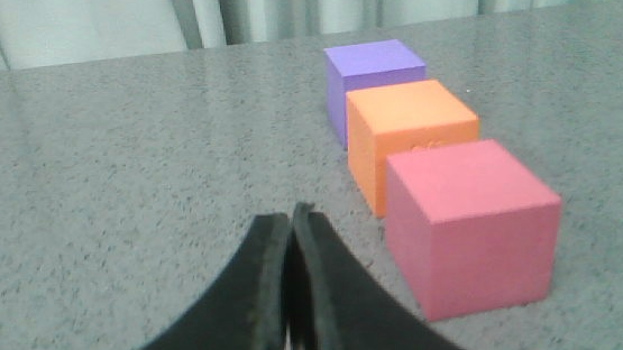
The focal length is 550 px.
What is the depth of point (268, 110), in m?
0.478
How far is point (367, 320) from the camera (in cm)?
7.5
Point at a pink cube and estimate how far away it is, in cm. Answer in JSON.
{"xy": [473, 220], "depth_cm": 23.6}
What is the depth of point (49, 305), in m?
0.289
